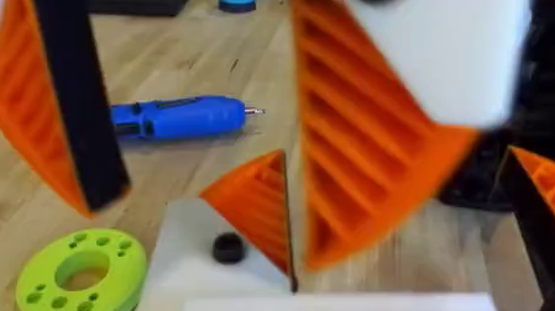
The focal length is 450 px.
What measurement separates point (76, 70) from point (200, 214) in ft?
0.262

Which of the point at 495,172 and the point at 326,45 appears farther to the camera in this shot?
the point at 495,172

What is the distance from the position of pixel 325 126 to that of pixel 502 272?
1.063ft

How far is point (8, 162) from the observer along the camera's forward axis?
470 millimetres

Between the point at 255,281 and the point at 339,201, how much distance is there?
0.034 metres

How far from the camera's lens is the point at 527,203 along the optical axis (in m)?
0.142

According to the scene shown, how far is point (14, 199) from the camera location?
425 millimetres

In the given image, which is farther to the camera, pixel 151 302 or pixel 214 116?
pixel 214 116

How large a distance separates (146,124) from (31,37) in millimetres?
333

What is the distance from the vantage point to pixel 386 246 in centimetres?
38.8

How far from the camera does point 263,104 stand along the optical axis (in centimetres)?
57.9

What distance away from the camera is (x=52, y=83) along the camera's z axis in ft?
0.507

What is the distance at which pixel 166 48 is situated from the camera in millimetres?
713

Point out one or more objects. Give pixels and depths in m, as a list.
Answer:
- holder (120,277): 0.333 m

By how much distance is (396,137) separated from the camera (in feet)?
0.351

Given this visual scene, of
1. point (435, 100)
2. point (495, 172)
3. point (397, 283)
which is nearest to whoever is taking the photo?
point (435, 100)

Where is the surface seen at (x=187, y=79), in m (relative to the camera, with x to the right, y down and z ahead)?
(-0.126, -0.106, 0.628)

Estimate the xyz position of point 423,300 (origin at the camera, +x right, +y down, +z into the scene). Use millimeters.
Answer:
(31, 30, 95)
